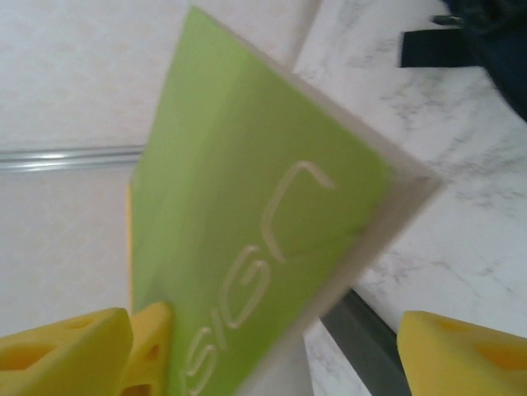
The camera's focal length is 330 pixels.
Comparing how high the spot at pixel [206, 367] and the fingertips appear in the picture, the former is lower.
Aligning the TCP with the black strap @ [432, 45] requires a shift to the right.
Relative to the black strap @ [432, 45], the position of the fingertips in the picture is lower.
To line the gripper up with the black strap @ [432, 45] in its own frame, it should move 0.12 m right and 0.07 m up.
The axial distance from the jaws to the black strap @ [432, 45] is 0.18 m.
